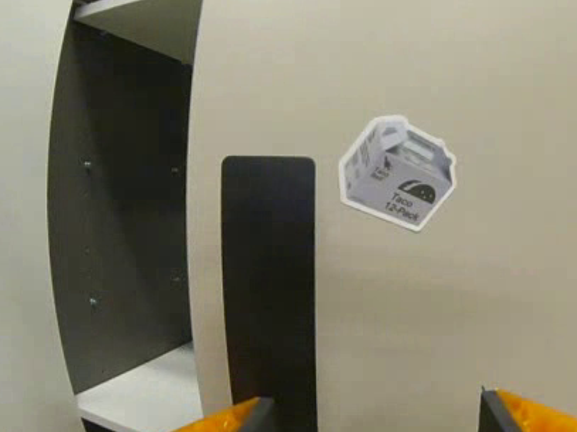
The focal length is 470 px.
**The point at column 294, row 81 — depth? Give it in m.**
0.220 m

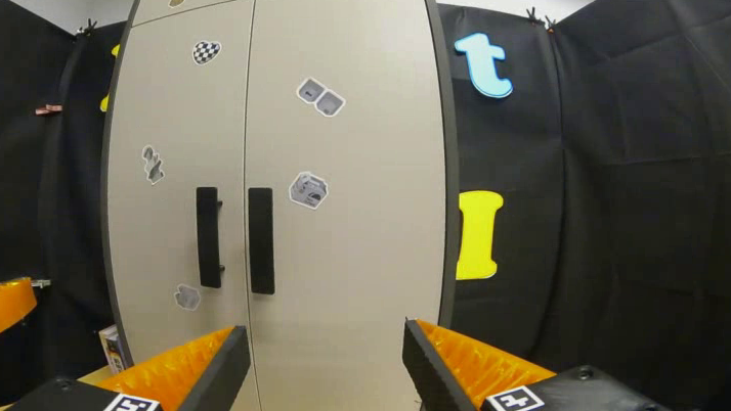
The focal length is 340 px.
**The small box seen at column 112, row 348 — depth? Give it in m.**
0.458 m

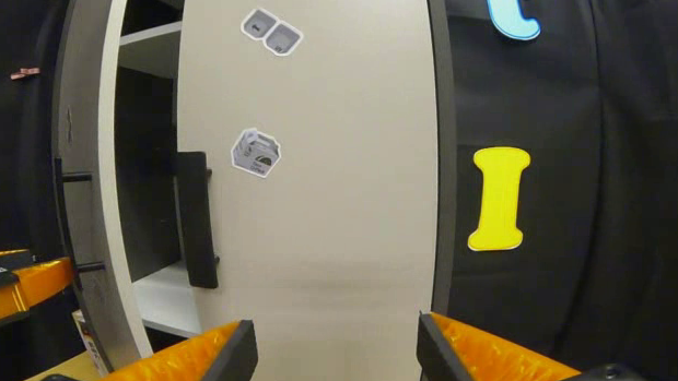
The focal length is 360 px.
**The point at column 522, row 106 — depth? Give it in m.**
0.839 m

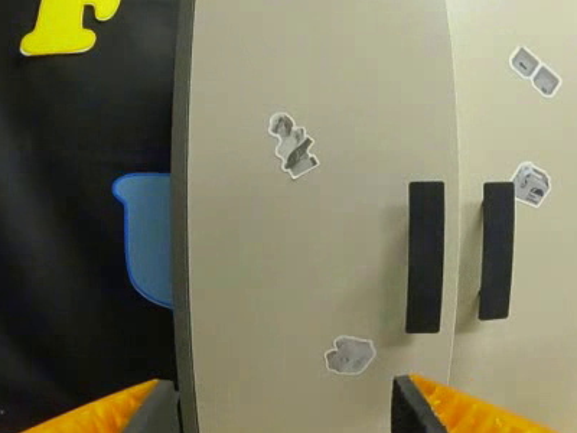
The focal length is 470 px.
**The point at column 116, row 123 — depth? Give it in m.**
0.856 m

